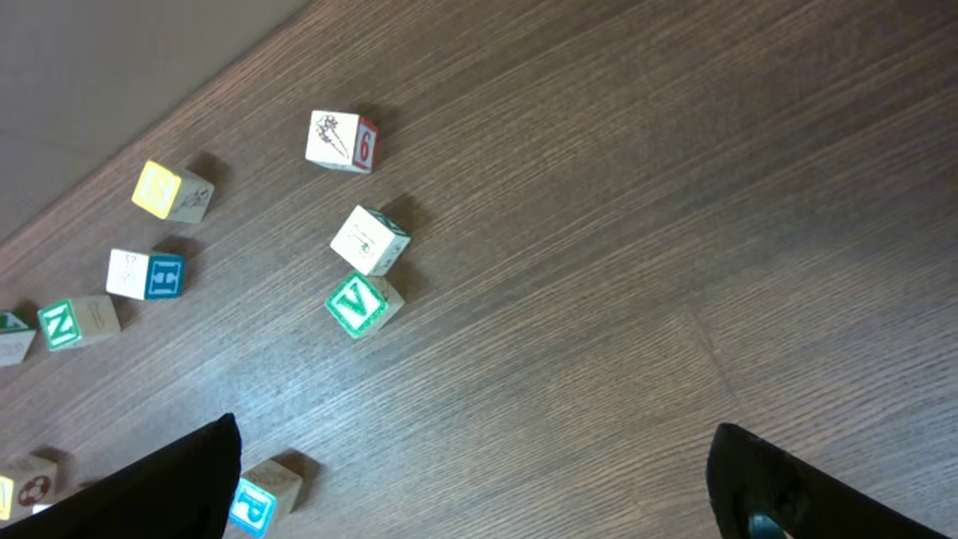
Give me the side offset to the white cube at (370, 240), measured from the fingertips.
61 millimetres to the left
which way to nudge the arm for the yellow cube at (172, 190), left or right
left
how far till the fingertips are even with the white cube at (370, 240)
188 millimetres
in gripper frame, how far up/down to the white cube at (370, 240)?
30 millimetres down
